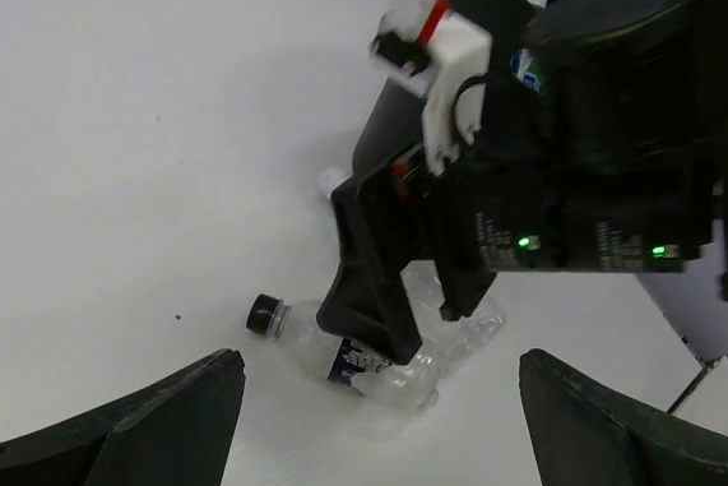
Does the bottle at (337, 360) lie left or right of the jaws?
Left.
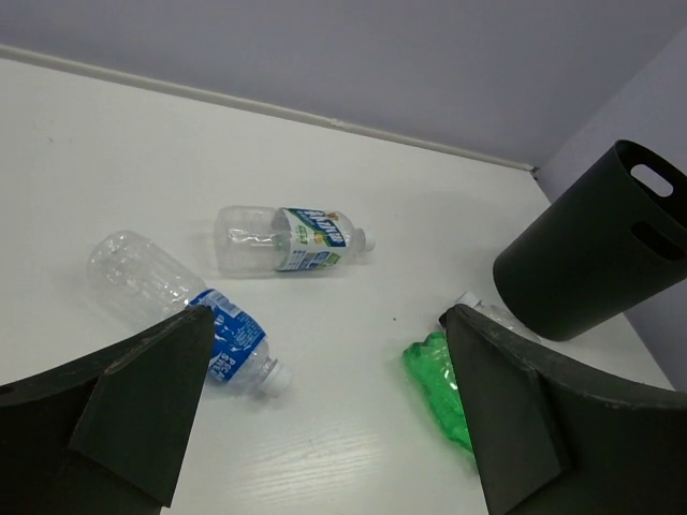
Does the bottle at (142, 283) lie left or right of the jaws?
Left.
